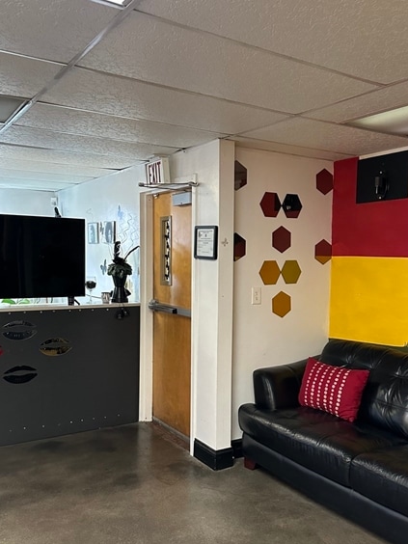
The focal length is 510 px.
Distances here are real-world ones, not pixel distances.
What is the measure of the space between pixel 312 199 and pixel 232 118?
1359mm

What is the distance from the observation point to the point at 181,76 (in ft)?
7.42

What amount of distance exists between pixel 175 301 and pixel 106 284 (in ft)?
5.52

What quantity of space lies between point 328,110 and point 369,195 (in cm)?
130

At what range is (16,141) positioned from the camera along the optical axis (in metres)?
3.87

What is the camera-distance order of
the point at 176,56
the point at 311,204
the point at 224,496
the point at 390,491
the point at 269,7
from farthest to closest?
1. the point at 311,204
2. the point at 224,496
3. the point at 390,491
4. the point at 176,56
5. the point at 269,7

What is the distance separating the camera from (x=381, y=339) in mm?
3703

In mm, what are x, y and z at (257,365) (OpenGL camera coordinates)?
(401, -703, -3791)

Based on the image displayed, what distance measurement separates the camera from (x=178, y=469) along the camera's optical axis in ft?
11.7

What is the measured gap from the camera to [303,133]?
3.20 m

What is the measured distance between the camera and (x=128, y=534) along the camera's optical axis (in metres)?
2.72

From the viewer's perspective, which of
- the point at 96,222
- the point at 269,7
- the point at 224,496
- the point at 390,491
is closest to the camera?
the point at 269,7

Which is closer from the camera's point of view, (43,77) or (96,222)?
(43,77)

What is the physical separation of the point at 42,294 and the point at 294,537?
104 inches

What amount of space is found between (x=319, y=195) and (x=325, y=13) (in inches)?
98.4

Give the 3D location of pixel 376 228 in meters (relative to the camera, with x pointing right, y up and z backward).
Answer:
(1.29, 0.33, -3.75)

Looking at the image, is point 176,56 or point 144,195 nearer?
point 176,56

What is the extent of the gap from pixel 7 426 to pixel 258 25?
11.5 feet

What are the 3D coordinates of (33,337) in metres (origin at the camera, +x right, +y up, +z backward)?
(-1.36, -0.52, -4.11)

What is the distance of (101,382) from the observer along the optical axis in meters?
4.40

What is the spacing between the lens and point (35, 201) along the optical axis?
762cm

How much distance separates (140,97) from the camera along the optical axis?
260 centimetres
